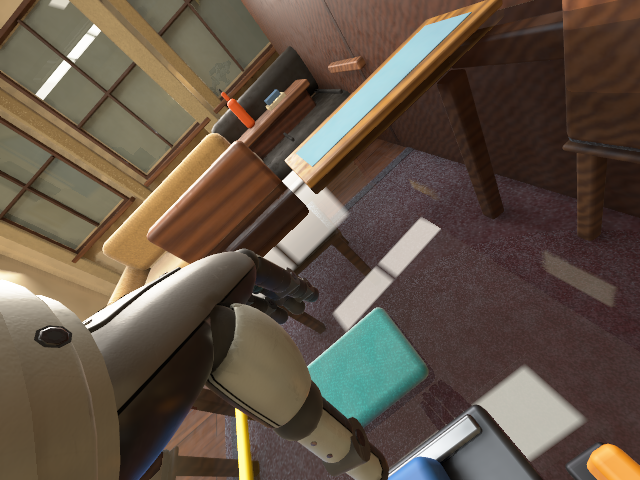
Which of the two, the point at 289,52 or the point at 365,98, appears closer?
the point at 365,98

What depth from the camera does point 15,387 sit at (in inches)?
1.08

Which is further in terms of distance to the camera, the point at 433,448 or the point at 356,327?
the point at 356,327

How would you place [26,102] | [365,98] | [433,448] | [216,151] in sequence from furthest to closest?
1. [26,102]
2. [216,151]
3. [365,98]
4. [433,448]

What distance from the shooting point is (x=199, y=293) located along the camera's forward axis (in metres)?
0.071

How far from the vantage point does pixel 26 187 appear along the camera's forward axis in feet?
8.601

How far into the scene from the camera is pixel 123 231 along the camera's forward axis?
2091 mm

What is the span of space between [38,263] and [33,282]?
0.259m

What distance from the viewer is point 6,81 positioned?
2229 millimetres

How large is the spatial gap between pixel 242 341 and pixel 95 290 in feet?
15.189

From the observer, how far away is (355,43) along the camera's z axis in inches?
51.18

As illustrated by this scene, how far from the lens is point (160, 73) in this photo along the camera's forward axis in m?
2.491

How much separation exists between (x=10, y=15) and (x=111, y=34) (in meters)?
0.751

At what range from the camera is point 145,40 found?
2458 mm

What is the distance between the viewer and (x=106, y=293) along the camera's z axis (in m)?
3.541

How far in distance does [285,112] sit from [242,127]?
1.437 ft

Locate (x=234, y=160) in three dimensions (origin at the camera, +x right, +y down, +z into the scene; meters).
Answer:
(-0.237, -0.220, 0.697)

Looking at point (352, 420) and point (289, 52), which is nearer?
point (352, 420)

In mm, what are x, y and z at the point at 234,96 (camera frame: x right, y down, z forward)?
(-992, -1664, 2921)

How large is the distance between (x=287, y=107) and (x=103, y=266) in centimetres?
314.8

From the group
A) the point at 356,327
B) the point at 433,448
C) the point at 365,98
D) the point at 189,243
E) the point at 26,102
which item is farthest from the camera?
the point at 26,102

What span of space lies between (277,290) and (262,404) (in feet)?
0.235

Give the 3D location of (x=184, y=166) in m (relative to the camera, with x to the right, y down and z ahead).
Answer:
(-1.083, -0.587, 2.013)
